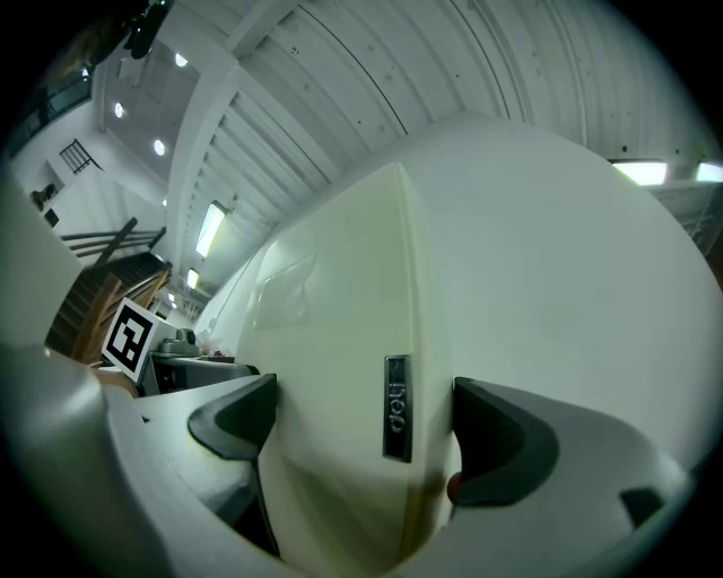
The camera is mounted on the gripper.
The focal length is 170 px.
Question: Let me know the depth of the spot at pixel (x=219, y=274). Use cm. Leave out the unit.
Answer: 271.2

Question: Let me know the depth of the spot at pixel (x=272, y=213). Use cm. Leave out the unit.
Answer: 162.1

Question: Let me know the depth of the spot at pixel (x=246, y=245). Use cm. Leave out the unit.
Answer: 203.0

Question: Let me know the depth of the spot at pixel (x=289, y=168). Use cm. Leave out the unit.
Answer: 123.6

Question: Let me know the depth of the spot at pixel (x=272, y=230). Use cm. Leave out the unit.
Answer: 148.6

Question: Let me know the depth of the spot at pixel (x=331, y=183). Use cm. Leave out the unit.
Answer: 113.7

